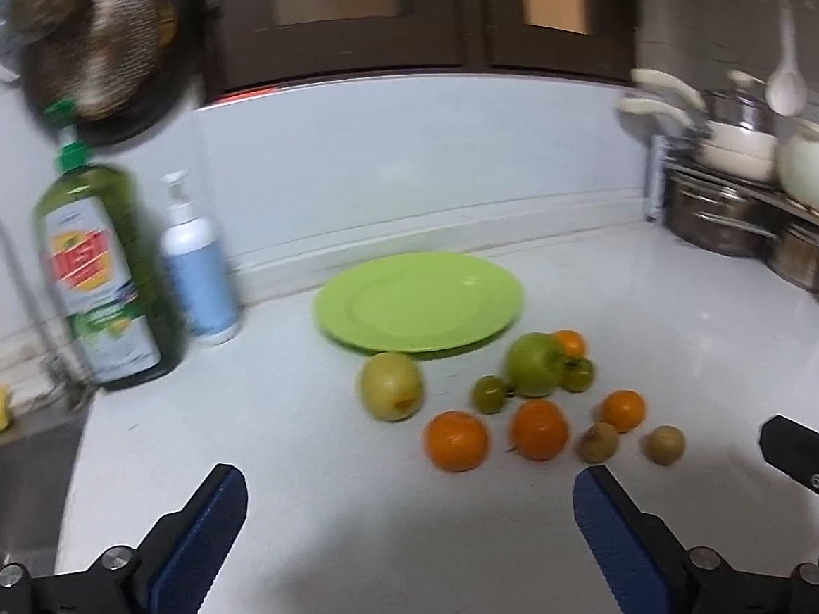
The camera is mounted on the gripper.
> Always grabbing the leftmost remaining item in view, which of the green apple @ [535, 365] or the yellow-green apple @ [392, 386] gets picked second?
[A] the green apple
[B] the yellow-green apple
A
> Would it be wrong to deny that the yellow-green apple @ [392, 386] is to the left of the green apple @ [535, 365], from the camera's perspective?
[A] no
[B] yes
B
